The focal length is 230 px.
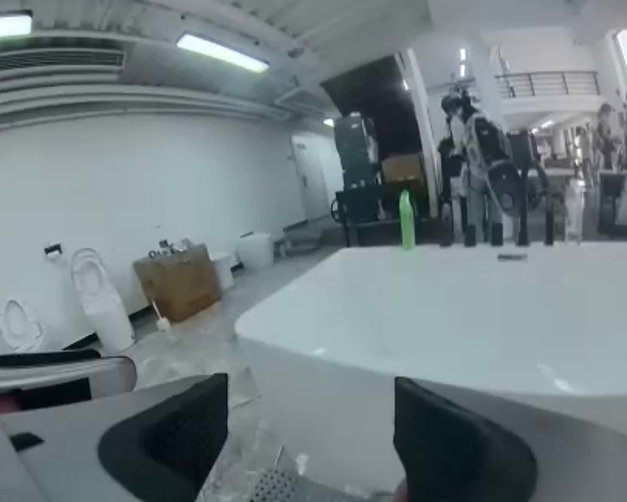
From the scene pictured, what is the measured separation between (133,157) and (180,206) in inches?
36.94

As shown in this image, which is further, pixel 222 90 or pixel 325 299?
pixel 222 90

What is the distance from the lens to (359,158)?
382.9cm

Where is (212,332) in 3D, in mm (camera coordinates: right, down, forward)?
(-855, 682, 1824)

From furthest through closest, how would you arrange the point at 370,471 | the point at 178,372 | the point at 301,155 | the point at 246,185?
the point at 301,155 > the point at 246,185 > the point at 178,372 > the point at 370,471

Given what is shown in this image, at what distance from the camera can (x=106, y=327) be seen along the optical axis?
1625 mm

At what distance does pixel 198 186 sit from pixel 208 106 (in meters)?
1.27

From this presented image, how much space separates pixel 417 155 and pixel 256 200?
3.00 meters

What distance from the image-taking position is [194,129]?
3340 millimetres

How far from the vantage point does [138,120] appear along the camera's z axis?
254.3 cm

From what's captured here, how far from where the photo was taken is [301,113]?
16.740 feet

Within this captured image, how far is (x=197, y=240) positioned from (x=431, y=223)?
11.645ft

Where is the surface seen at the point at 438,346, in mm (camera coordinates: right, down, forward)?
(231, 172, 379)

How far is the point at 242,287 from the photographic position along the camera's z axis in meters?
2.93

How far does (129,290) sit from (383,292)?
10.108ft

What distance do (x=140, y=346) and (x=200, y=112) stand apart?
342.6 cm

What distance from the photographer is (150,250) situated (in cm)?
273.4

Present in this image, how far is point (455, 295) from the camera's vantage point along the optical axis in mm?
538

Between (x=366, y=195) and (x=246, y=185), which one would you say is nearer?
(x=366, y=195)

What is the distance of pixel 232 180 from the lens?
4.05 metres

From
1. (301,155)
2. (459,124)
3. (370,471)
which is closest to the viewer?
(370,471)

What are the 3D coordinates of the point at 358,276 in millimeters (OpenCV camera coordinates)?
(155, 88, 795)

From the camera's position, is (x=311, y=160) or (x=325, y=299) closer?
(x=325, y=299)
